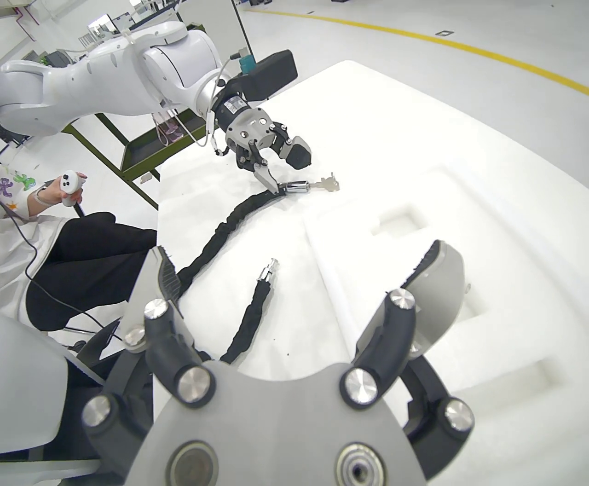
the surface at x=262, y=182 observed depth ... 35 centimetres
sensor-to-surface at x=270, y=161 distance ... 45 centimetres
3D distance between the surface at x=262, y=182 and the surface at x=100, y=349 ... 72 centimetres
